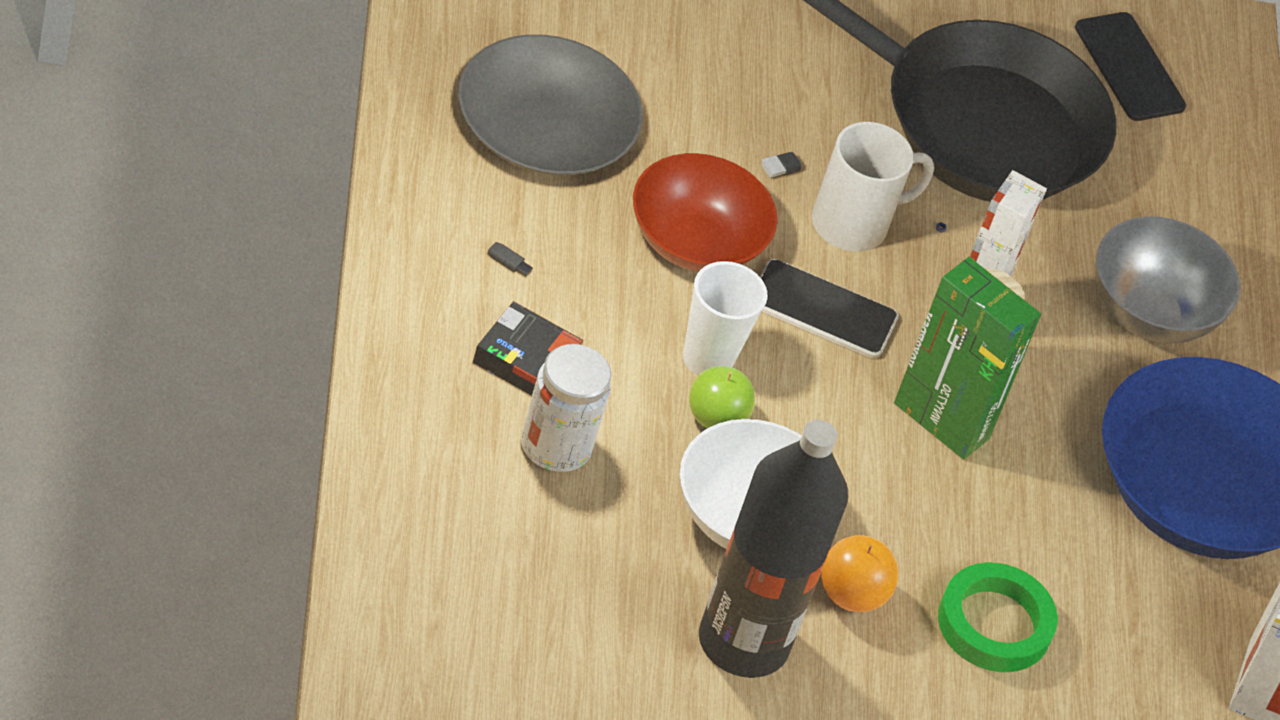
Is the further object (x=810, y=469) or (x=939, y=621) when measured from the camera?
(x=939, y=621)

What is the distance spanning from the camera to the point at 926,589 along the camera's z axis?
4.267m

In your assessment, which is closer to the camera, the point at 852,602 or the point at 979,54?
the point at 852,602

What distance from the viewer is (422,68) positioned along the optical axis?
4.565 meters

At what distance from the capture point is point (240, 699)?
512.6cm

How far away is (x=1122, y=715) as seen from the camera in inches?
166.06

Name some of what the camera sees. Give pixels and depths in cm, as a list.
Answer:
- cup (721, 315): 429.3 cm
- bowl (1165, 279): 457.4 cm

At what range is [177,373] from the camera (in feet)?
17.741

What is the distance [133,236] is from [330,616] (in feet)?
4.957

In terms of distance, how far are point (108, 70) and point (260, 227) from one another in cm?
30.8

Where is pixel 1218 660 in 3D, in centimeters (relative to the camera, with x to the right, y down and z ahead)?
(55.0, 28.5, 428.3)

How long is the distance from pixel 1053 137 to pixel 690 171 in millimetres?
417

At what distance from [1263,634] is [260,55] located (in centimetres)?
200.5

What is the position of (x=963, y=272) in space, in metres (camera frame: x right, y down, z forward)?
(0.306, -0.083, 4.268)

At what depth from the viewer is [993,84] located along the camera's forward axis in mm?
4707

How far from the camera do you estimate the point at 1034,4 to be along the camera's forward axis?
15.753 ft

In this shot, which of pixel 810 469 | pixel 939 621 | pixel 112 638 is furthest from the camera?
pixel 112 638

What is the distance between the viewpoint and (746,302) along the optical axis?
4356 mm
